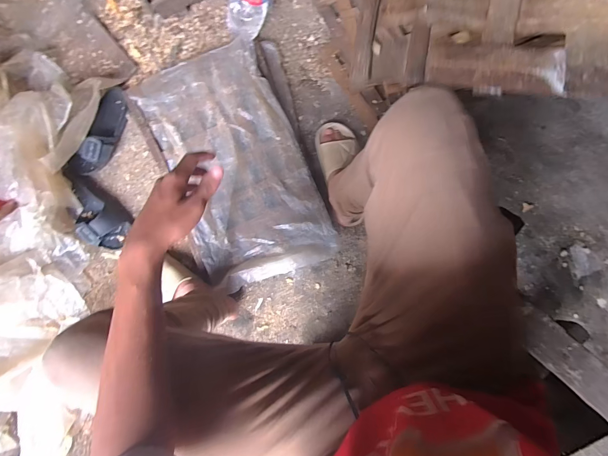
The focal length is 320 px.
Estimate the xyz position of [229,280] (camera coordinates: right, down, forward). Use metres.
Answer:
(-0.192, 0.133, 0.788)

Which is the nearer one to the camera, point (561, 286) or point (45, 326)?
point (45, 326)

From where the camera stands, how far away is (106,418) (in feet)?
0.959

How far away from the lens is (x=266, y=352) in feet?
1.370

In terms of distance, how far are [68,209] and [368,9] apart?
83.7 centimetres

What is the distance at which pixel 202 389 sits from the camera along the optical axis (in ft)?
1.228

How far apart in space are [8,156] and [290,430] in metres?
0.833

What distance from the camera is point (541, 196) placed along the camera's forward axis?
0.904 meters

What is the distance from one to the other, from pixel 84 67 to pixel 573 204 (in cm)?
138.2

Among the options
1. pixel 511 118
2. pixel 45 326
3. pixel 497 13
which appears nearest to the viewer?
pixel 497 13

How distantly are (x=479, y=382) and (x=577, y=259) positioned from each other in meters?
0.782

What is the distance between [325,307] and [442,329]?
519mm

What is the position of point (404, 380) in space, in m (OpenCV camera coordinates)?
(0.117, 0.181, 0.380)

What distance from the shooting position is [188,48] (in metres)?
0.849

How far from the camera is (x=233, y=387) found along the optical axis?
390 mm

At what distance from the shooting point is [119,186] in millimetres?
836

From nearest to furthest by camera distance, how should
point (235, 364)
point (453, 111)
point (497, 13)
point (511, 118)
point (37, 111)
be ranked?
point (497, 13) → point (453, 111) → point (235, 364) → point (37, 111) → point (511, 118)

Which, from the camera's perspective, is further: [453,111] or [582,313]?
[582,313]

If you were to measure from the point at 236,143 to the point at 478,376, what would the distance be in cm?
67.8

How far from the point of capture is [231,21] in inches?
32.05

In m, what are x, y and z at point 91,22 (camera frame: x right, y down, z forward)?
(-0.598, -0.576, 0.859)

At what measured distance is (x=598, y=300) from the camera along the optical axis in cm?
90.5

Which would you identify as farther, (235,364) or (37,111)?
(37,111)
